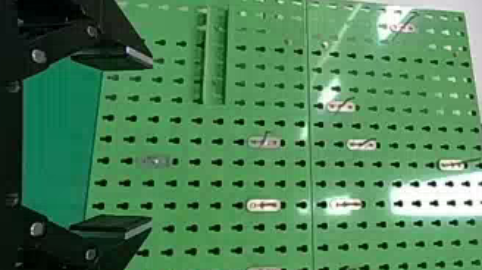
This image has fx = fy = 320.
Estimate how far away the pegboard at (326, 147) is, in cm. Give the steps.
Real span ≈ 108.5 cm
Opposite edges: (96, 147), (481, 147)
Span in the image = 481 − 96 = 385 px
Distance = focal length × real span / span in the image = 320 × 108.5 / 385 = 90.2 cm
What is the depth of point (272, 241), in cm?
80.7
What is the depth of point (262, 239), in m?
0.804
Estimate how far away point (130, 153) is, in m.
0.799
